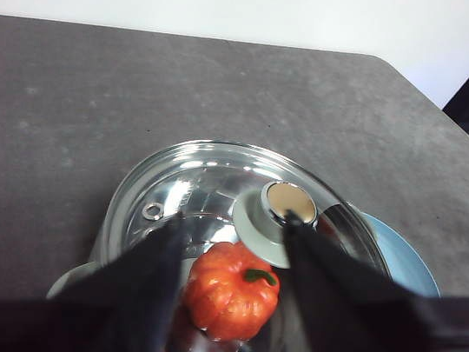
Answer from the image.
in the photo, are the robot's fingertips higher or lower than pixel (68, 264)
higher
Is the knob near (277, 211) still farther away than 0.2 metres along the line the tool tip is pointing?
nope
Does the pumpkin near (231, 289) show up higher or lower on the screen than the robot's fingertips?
lower
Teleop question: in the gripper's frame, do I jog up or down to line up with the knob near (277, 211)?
down
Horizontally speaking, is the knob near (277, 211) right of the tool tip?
yep
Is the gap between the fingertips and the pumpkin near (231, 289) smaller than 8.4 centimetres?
nope
